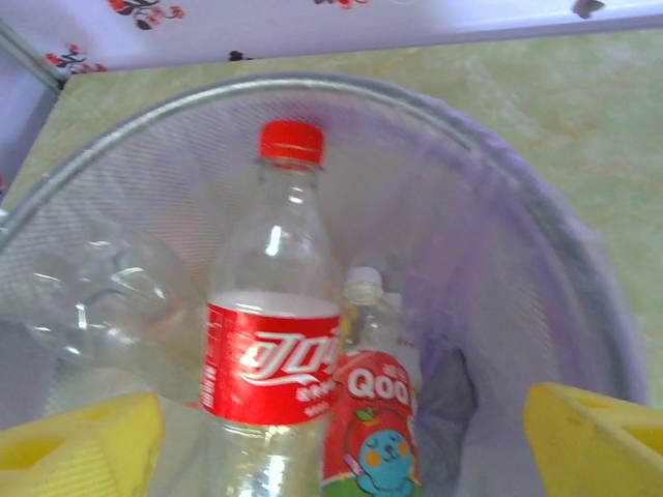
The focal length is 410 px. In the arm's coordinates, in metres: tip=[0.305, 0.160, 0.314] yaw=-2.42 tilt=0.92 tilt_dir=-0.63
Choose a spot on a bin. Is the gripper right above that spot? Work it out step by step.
Bin: at (519, 216)
Spot straight below the gripper: (438, 433)
Gap right in the picture ≈ 0.052 m
Gap up in the picture ≈ 0.054 m
Picture right, in the arm's axes = (cos(yaw), sin(yaw)) = (cos(-2.42), sin(-2.42)) = (-0.751, -0.661)
Picture up, in the arm's axes = (-sin(yaw), cos(yaw)) = (0.661, -0.751)
Move = gap right × picture right + gap up × picture up = 0.052 × (-0.751, -0.661) + 0.054 × (0.661, -0.751) = (-0.003, -0.075) m
New position = tip + move = (0.305, 0.160) + (-0.003, -0.075) = (0.302, 0.085) m
Length of the move = √((-0.003)² + (-0.075)²) = 0.075 m
Lined up (within 0.02 m)? 0.075 ≥ 0.02, so no
